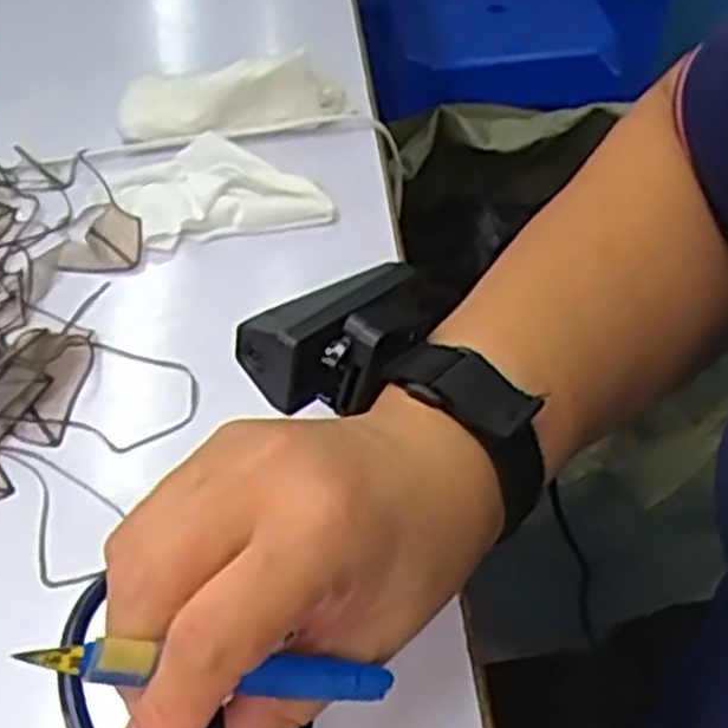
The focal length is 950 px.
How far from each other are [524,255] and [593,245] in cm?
2.8

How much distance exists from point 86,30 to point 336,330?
0.73m

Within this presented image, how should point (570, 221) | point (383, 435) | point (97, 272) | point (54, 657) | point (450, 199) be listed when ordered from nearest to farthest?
1. point (54, 657)
2. point (383, 435)
3. point (570, 221)
4. point (97, 272)
5. point (450, 199)

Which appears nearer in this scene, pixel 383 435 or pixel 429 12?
pixel 383 435

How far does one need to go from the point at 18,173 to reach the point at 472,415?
35.8cm

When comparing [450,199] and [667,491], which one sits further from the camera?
[450,199]

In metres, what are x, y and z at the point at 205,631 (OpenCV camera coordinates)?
(-0.037, 0.063, 0.218)

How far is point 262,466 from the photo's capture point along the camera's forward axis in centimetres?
24.7

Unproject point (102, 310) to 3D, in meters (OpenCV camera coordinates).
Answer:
(-0.132, -0.027, 0.473)

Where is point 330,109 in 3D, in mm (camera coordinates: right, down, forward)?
(-20, -151, 567)

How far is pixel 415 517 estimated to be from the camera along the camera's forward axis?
0.26 meters

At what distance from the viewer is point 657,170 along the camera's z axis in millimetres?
375

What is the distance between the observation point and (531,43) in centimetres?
125.3

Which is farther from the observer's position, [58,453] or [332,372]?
[58,453]

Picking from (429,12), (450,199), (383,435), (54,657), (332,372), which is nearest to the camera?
(54,657)

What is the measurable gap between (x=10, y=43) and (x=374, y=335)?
67.4 cm

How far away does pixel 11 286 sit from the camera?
0.48m

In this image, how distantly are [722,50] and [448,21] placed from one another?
0.89 m

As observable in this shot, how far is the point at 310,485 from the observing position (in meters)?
0.24

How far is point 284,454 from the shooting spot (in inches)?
9.79

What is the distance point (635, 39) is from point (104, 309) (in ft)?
3.75

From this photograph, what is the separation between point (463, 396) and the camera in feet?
1.00

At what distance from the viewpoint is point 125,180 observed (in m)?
0.53
